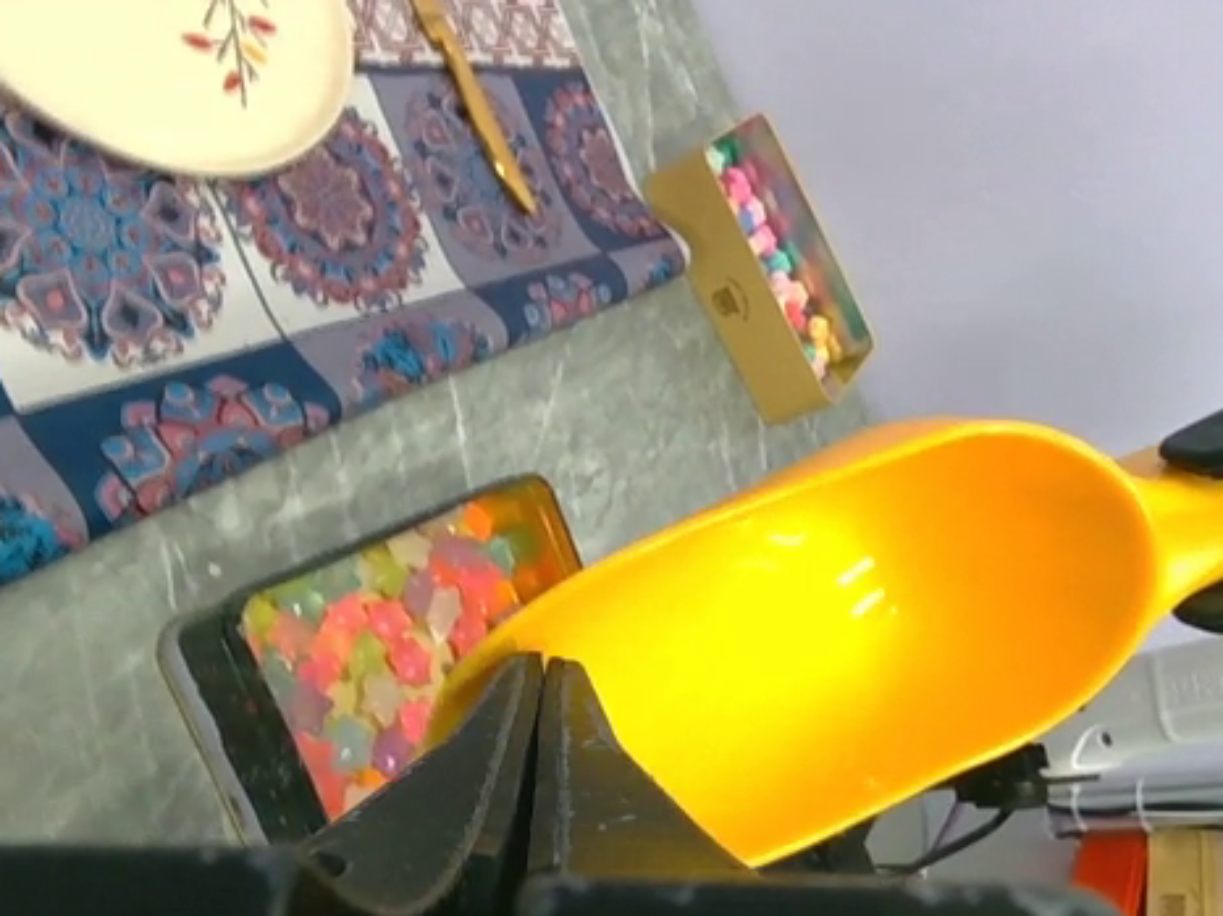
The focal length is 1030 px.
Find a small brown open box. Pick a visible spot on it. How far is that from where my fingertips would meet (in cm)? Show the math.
Where the fingertips would meet: pixel (546, 680), depth: about 14.9 cm
Small brown open box: pixel (762, 276), depth: about 66.0 cm
Ahead = object depth - fingertip depth = 66.0 - 14.9 = 51.1 cm
Right of the fingertips: about 11.9 cm
Down from the fingertips: about -19.8 cm
Straight-line distance = sqrt(ahead^2 + right^2 + down^2) = sqrt(51.1^2 + 11.9^2 + (-19.8)^2) = 56.1 cm
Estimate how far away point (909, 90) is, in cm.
77.0
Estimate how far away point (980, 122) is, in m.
0.754
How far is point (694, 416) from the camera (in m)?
0.653
